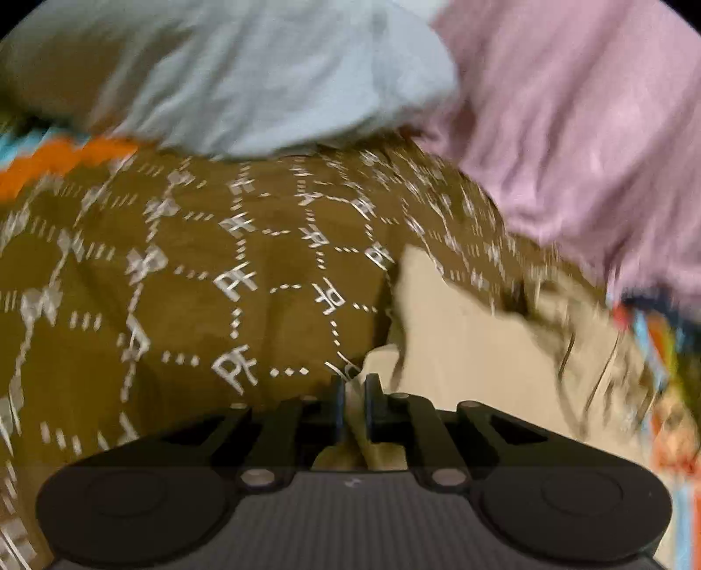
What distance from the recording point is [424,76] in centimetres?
45.1

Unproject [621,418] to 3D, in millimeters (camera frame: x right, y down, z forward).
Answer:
(363, 156, 306)

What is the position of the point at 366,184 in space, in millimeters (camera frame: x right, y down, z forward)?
(18, -160, 416)

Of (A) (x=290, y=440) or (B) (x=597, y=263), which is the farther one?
(B) (x=597, y=263)

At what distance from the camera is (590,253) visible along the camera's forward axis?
877 millimetres

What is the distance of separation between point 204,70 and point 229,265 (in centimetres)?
22.0

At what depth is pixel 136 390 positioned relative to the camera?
131 mm

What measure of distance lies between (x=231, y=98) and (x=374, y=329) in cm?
28.9

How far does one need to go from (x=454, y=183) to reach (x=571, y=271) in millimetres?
354

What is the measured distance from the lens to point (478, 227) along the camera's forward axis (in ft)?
1.628

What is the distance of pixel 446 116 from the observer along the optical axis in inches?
33.87

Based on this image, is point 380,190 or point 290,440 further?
point 380,190

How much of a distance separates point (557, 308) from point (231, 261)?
338mm

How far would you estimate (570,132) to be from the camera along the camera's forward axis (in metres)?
0.598

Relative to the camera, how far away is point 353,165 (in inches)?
17.51

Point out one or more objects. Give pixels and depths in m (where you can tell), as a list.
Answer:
- grey pillow [245,74]: 0.277 m
- brown patterned bedspread [175,285]: 0.190 m
- hoodie [473,350]

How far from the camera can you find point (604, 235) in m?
0.824

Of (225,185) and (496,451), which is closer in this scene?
(496,451)
